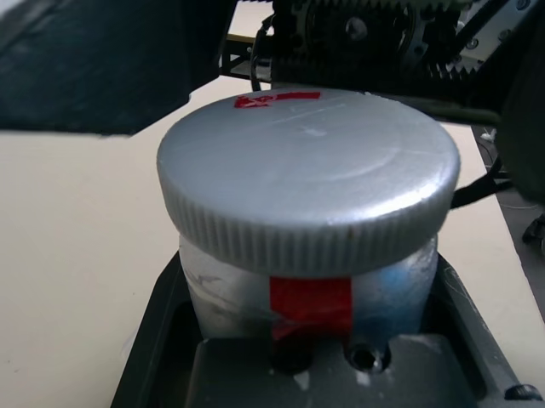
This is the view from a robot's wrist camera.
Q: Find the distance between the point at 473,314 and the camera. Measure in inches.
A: 3.1
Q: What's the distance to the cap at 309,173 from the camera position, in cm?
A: 6.3
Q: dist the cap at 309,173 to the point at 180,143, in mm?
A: 30
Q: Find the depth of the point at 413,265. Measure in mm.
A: 68
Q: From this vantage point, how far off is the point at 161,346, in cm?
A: 7.1
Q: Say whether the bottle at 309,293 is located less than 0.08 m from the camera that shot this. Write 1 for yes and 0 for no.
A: 1
